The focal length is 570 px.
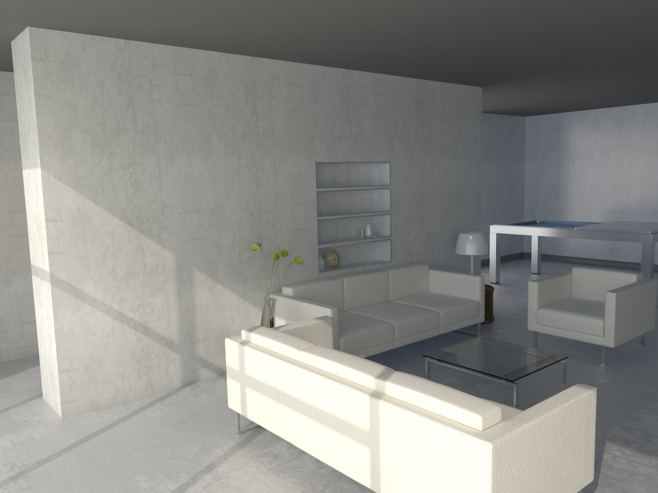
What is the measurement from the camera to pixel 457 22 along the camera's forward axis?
11.9ft

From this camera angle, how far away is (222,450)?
3.27 m

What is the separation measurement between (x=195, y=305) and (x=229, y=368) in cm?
104

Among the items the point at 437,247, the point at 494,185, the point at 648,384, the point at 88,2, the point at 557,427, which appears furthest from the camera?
the point at 494,185

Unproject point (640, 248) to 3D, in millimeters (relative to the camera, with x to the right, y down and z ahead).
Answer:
(4753, 34, 8682)

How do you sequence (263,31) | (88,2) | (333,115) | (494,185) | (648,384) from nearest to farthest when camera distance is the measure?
(88,2), (263,31), (648,384), (333,115), (494,185)

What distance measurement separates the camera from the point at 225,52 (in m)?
4.34

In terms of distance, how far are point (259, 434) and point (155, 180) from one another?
6.27ft

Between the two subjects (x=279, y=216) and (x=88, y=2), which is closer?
(x=88, y=2)

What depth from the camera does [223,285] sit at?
4483mm

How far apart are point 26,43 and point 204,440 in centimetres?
267

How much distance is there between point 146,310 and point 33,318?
171cm

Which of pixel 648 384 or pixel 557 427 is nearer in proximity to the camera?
pixel 557 427

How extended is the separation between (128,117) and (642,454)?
12.4 feet

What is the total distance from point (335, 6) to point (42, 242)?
2.38 m

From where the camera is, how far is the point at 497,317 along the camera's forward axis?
6109 millimetres

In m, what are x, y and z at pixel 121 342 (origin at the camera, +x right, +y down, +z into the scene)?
(-1.46, 0.67, 3.99)

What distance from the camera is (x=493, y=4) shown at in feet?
10.7

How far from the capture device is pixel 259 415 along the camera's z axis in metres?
3.21

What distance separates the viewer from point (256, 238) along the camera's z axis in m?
4.65

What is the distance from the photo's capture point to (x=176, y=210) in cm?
418

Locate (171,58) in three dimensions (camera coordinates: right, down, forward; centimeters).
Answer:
(-112, -135, 407)

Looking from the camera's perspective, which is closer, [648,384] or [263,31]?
[263,31]
